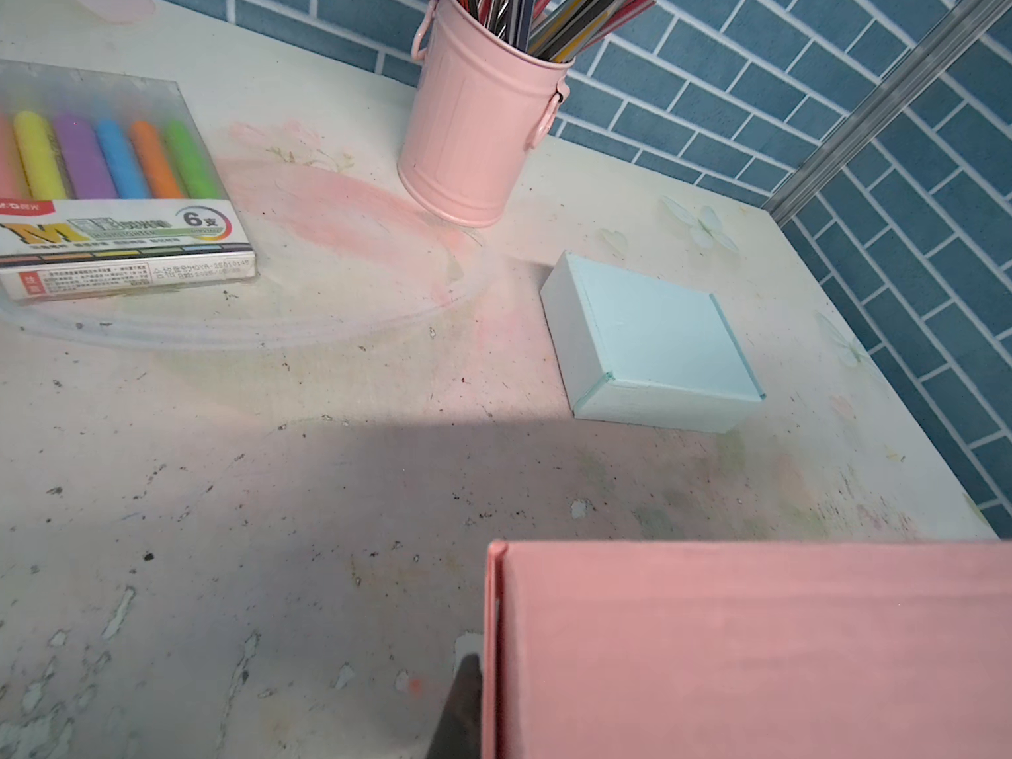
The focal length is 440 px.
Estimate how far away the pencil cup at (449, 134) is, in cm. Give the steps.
Physical size ≈ 11.6 cm
Edge pixels: (414, 198), (501, 41)
Apparent size = √((501 - 414)² + (198 - 41)²) = 179 px
Distance from the camera = focal length · physical size / apparent size = 440 · 11.6 / 179 = 28.5 cm
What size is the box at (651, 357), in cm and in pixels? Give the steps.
Physical size ≈ 16.9 cm
Edge pixels: (549, 327), (760, 389)
Apparent size = √((760 - 549)² + (389 - 327)²) = 220 px
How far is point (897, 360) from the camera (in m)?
0.619
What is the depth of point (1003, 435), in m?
0.529
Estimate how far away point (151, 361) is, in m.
0.208
